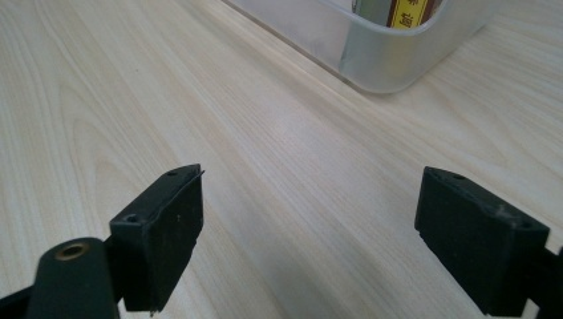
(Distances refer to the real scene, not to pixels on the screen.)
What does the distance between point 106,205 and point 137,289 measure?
10.7cm

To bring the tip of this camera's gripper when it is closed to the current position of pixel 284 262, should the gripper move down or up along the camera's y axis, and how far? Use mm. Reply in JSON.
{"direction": "down", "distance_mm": 38}

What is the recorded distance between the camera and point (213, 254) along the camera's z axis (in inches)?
5.34

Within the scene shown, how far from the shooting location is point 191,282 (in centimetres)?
13.0

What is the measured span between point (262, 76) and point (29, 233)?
0.516 feet

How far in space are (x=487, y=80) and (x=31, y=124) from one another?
0.296 meters

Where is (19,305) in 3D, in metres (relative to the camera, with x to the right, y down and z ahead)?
(-0.049, 0.027, 0.054)

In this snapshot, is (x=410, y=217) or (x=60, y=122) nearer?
(x=410, y=217)

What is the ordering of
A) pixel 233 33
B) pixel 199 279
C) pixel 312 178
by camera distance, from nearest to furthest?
pixel 199 279 < pixel 312 178 < pixel 233 33

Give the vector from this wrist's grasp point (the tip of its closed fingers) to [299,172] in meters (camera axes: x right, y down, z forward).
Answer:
(0.001, -0.002, 0.042)

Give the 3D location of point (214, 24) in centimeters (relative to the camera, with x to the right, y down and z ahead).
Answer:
(-5.2, -10.8, 22.8)

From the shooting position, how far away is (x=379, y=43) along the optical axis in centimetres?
13.8

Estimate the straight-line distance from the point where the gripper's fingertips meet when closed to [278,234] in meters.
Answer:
0.039

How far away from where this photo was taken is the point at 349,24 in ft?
0.469

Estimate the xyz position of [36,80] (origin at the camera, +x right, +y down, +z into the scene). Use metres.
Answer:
(-0.178, -0.058, 0.209)

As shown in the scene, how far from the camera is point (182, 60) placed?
8.22 inches

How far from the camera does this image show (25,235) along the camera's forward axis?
148 mm

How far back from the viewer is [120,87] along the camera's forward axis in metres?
0.199

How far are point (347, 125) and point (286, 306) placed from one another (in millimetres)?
101

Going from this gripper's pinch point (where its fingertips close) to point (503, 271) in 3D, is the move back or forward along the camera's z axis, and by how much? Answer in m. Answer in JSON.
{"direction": "back", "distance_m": 0.046}

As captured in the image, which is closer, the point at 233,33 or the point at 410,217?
the point at 410,217

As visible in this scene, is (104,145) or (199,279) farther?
(104,145)

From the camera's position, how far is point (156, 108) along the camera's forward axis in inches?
7.33

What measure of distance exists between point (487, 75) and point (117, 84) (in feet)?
0.813

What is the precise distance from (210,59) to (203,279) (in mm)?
149

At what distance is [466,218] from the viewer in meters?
0.075

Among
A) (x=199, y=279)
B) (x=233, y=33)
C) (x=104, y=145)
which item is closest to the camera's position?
(x=199, y=279)
